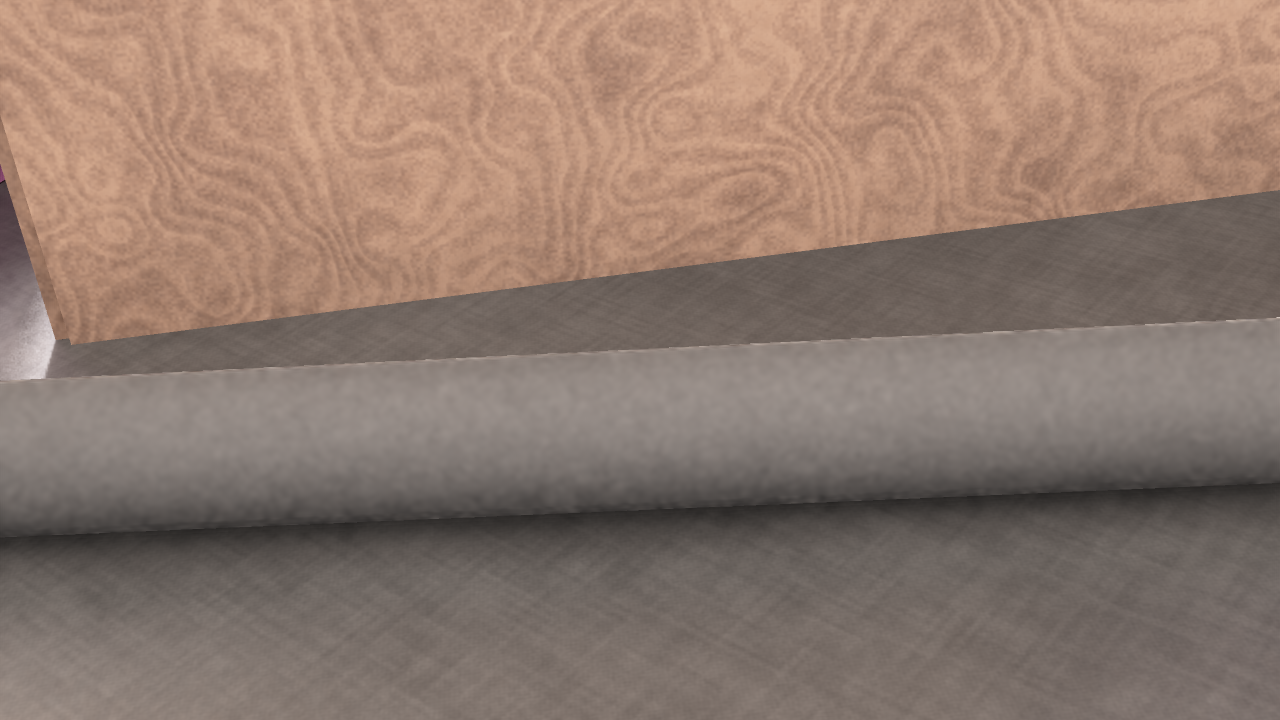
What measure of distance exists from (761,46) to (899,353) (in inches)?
3.30

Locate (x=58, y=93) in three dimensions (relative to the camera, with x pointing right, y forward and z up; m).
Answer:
(-0.104, 0.286, 0.048)

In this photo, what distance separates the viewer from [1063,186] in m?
0.32

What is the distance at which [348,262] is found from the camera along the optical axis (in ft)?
1.02

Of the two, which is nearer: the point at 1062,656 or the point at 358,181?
the point at 1062,656

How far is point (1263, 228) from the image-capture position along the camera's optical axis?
0.32 metres

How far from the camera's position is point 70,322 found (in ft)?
1.02

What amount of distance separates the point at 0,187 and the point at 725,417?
0.22 m

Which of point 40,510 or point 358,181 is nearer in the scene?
point 40,510

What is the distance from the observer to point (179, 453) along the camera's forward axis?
241 millimetres

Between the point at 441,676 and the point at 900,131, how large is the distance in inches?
5.77

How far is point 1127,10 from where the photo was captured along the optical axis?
30.4 cm

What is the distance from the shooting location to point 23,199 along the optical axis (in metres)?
0.30

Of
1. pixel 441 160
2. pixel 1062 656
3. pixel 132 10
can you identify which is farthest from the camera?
pixel 441 160

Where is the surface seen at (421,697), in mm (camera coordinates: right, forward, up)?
(-30, 221, -47)

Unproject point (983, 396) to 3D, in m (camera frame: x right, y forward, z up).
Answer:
(0.050, 0.234, -0.005)

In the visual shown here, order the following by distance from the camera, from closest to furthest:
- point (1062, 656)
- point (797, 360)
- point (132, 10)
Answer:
point (1062, 656)
point (797, 360)
point (132, 10)

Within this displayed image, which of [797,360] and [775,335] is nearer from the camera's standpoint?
[797,360]

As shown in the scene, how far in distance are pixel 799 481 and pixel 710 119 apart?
9.2 cm

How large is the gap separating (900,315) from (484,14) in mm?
94

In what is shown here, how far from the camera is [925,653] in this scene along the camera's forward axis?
8.69 inches

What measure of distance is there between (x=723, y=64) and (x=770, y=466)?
3.72 inches

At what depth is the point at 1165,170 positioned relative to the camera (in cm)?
32.3
